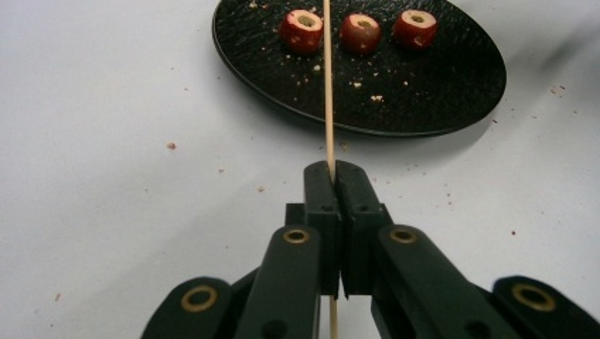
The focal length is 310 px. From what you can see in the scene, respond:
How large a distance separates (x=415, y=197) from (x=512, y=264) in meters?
0.055

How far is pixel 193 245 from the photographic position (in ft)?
0.455

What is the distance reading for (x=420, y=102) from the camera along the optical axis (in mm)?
195

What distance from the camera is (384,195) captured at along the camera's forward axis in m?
0.165

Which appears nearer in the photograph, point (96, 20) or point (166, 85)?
point (166, 85)

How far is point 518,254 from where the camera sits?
0.153 m

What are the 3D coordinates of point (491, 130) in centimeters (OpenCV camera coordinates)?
(12.9, -2.7, 20.6)

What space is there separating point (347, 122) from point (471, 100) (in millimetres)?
89

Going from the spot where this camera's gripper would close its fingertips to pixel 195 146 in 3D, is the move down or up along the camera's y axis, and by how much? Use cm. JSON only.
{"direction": "up", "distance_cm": 2.1}

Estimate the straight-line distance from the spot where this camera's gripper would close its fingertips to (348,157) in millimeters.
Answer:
69

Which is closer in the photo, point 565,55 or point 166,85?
point 166,85

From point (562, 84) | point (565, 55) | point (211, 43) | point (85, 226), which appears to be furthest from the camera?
point (565, 55)

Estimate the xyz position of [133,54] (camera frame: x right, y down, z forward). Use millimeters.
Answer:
(-115, -80, 211)

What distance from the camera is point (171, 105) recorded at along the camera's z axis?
0.614ft

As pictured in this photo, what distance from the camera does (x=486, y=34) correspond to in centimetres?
23.7

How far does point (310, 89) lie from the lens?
19.0 cm

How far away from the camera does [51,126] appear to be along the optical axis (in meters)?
0.168

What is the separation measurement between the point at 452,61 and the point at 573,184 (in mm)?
113

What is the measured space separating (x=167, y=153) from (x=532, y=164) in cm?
22.0

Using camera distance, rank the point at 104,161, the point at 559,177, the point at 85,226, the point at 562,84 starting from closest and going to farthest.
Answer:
the point at 85,226, the point at 104,161, the point at 559,177, the point at 562,84

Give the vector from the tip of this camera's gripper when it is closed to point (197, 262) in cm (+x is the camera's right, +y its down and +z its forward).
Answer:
(-5.5, 3.3, 2.1)

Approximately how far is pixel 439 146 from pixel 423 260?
0.486 ft

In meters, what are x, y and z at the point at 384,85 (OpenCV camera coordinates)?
(0.056, -0.057, 0.206)

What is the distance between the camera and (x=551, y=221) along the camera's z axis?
0.168 metres

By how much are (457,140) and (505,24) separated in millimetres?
193

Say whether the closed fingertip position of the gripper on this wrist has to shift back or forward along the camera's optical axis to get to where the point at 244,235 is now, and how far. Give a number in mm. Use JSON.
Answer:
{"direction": "forward", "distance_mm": 30}

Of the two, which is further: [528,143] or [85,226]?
[528,143]
